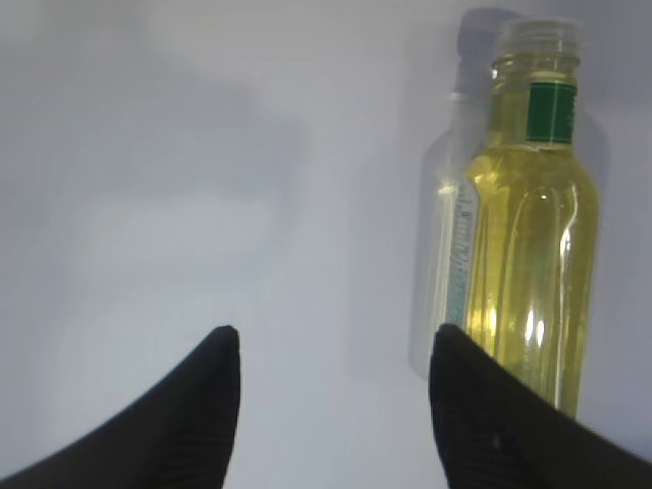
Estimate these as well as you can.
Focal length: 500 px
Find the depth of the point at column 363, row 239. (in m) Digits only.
0.295
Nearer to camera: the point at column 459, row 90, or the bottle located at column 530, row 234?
bottle located at column 530, row 234
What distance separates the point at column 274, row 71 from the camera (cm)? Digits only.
28.7
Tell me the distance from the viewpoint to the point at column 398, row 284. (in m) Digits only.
0.297
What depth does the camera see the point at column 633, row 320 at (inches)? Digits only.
11.7
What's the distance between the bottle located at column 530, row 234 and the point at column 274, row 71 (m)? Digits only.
0.164
